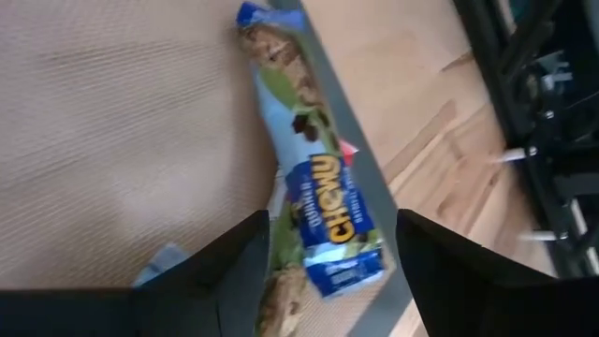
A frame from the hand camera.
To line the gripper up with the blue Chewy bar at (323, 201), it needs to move 0.004 m to the left.
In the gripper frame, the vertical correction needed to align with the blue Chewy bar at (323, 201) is 0.005 m up.
